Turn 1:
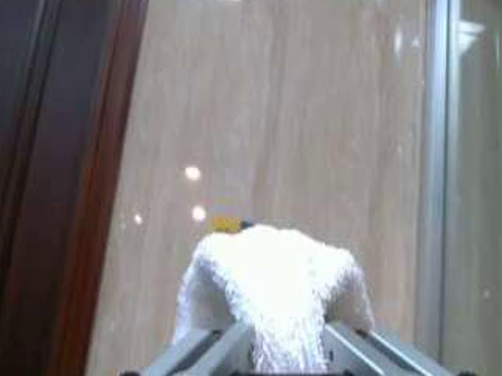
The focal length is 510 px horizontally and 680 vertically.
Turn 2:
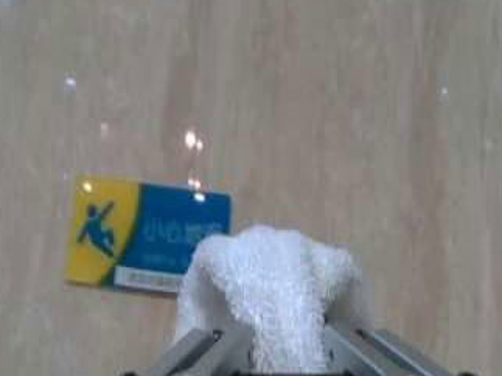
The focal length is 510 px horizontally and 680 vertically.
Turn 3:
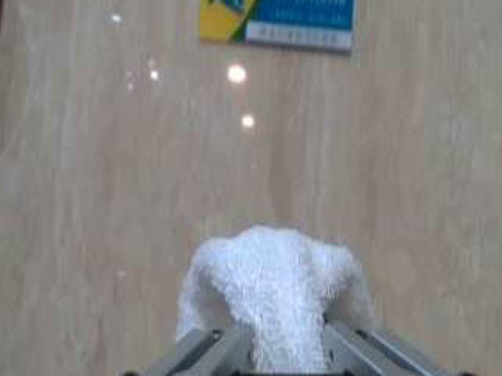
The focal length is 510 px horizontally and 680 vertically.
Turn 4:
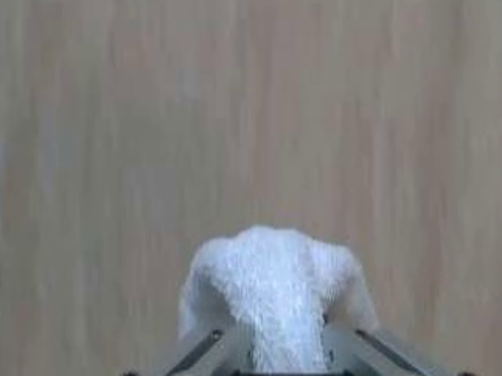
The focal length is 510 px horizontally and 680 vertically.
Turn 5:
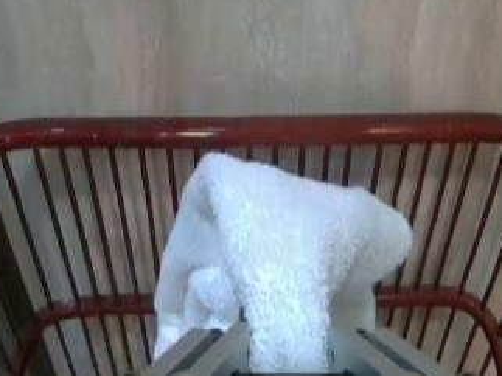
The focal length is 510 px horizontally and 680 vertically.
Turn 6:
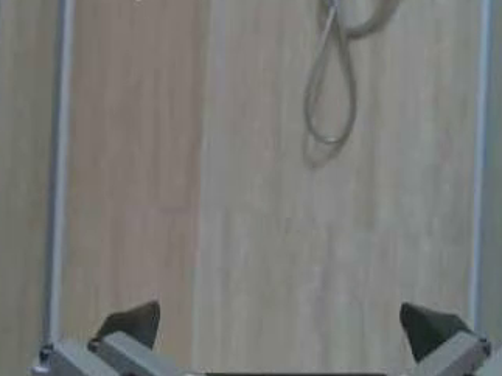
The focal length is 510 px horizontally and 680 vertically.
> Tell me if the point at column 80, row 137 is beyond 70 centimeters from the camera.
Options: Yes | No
Yes
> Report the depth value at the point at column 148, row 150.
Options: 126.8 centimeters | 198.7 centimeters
126.8 centimeters
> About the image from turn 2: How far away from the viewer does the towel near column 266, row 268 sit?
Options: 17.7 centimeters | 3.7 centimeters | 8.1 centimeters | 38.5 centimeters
17.7 centimeters
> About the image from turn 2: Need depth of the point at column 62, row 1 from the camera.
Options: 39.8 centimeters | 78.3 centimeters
39.8 centimeters
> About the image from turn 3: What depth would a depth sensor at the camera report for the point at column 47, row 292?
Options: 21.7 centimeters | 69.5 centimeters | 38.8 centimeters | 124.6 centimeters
38.8 centimeters
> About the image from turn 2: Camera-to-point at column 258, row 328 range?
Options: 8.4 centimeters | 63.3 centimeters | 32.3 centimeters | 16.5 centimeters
16.5 centimeters
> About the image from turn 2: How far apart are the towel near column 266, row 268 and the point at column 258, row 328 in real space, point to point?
1.8 centimeters.
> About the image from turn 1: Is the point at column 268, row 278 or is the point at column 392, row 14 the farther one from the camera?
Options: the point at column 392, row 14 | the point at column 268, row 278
the point at column 392, row 14
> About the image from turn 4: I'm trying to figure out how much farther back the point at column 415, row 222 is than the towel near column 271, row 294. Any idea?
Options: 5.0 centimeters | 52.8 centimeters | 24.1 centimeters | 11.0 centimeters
24.1 centimeters
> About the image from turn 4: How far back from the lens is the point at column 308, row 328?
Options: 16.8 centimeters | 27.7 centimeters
16.8 centimeters
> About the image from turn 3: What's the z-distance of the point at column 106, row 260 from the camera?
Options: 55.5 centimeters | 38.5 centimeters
38.5 centimeters
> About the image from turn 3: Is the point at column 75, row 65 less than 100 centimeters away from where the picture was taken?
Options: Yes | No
Yes
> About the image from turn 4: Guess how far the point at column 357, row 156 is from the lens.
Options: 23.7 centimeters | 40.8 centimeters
40.8 centimeters
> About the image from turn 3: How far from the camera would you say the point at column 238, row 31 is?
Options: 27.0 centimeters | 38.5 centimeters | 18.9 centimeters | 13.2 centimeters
38.5 centimeters
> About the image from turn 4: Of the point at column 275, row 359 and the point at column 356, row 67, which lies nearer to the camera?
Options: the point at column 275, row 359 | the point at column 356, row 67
the point at column 275, row 359
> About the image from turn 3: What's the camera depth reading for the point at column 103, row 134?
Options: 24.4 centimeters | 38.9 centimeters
38.9 centimeters
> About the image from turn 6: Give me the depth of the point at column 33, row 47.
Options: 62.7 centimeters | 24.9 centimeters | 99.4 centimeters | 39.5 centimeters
99.4 centimeters
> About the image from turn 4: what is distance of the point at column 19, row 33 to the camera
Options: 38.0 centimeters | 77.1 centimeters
38.0 centimeters
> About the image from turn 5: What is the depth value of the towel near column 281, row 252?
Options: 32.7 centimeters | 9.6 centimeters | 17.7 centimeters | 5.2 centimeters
17.7 centimeters
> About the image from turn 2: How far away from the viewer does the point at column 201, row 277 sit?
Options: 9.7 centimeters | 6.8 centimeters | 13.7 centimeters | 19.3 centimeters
19.3 centimeters
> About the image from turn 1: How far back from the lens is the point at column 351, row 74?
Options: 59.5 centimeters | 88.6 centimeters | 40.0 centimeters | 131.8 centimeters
88.6 centimeters
